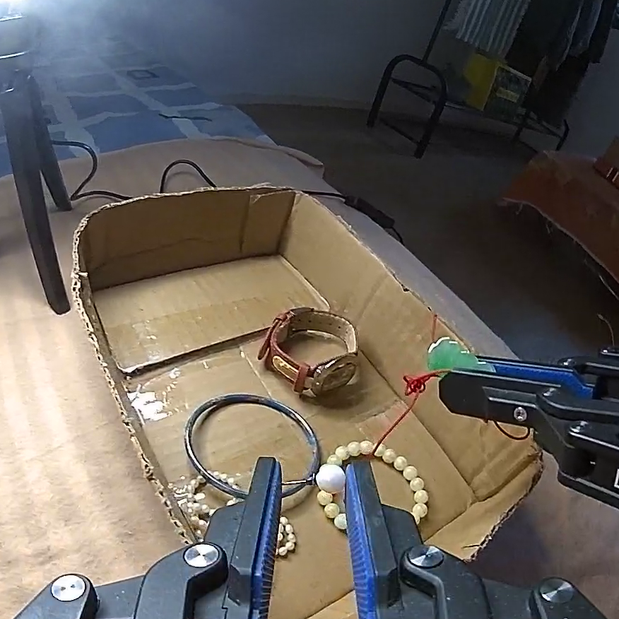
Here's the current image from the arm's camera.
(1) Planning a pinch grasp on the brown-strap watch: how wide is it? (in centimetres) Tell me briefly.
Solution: 5.9 centimeters, roughly.
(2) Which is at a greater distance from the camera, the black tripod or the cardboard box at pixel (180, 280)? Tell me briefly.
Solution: The cardboard box is deeper.
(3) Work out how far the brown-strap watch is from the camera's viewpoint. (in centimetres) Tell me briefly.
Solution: Estimated at 24.8 centimeters.
